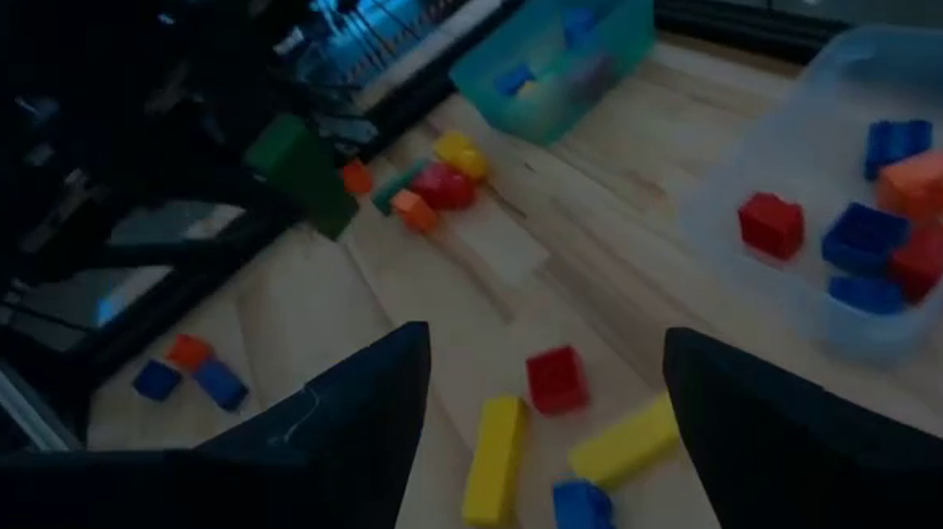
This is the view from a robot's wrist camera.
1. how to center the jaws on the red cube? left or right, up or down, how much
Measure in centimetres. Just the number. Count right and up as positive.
2.0, -13.0
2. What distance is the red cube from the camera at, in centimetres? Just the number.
32.2
